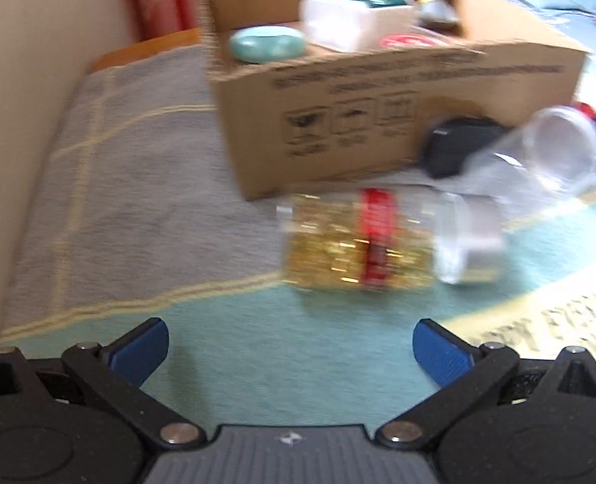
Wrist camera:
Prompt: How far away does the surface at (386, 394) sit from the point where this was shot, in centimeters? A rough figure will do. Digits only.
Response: 14

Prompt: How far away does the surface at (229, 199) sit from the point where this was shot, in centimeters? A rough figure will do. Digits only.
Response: 20

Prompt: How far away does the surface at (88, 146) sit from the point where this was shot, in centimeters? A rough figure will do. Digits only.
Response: 25

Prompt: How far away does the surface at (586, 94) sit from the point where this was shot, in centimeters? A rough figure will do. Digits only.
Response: 28

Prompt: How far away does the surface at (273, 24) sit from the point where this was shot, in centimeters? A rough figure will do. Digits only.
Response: 35

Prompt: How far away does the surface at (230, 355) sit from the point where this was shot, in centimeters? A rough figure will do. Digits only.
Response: 15

